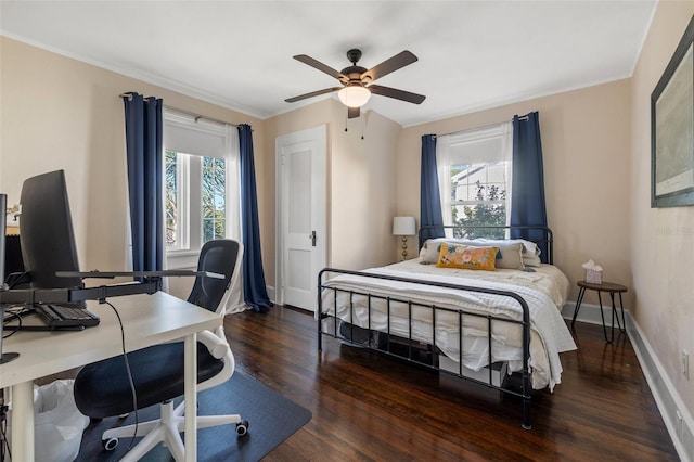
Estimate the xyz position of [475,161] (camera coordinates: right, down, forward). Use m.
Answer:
(1.69, -0.92, 4.08)

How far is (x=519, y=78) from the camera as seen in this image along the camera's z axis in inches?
127

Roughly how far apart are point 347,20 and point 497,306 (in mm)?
2211

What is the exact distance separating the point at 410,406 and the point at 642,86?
318 cm

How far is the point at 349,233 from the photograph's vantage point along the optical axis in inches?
155

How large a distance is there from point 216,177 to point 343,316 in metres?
2.41

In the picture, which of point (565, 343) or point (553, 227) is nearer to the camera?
point (565, 343)

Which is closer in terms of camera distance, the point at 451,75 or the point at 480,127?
the point at 451,75

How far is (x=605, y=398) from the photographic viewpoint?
1941mm

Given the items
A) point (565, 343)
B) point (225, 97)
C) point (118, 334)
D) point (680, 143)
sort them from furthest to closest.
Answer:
1. point (225, 97)
2. point (565, 343)
3. point (680, 143)
4. point (118, 334)

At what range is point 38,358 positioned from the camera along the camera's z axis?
2.64 feet

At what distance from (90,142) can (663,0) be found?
4.48 meters

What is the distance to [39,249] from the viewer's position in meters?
0.94

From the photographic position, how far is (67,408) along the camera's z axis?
1.42 m

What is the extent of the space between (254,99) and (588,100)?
12.3 feet

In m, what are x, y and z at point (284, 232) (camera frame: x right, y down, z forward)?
(-0.84, 0.02, 4.16)

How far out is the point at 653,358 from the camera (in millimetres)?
2082

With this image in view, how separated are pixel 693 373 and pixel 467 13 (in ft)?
8.07

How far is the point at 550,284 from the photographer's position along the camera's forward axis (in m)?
2.62

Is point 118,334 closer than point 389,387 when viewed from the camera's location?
Yes

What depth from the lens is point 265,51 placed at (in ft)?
8.86

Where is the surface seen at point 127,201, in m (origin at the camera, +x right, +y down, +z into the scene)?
(-2.12, -0.29, 2.99)

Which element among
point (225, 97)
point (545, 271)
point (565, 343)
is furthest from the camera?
point (225, 97)
